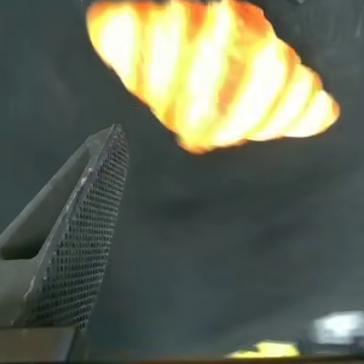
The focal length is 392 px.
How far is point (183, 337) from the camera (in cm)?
30.9
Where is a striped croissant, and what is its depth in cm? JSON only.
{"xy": [211, 67], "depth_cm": 19.0}
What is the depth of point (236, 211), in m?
0.28
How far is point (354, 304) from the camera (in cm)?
38.5
